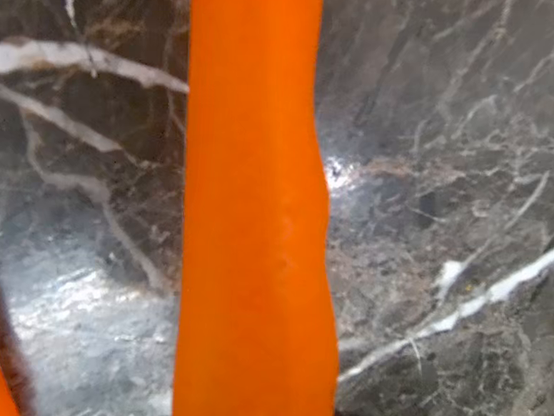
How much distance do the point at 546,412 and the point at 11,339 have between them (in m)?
0.169

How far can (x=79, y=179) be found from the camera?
0.352ft

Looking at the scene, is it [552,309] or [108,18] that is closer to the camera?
[108,18]

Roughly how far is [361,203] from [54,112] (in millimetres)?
76

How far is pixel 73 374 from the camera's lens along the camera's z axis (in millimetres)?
126

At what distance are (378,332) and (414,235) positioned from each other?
2.9 cm

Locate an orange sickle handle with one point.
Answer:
(250, 113)

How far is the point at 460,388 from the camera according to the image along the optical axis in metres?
0.159

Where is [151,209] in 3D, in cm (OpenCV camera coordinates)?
(-3.0, 0.0, 11.4)

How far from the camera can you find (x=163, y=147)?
0.357 ft

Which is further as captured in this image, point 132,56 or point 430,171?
point 430,171

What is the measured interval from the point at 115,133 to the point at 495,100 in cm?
9.4

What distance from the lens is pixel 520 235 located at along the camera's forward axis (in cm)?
14.1

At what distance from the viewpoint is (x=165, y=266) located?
120mm

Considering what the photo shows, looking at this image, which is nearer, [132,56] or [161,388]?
[132,56]

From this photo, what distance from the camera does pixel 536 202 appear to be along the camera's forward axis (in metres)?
0.138

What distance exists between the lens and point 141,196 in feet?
0.367

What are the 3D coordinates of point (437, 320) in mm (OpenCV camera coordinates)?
(47, 30, 146)
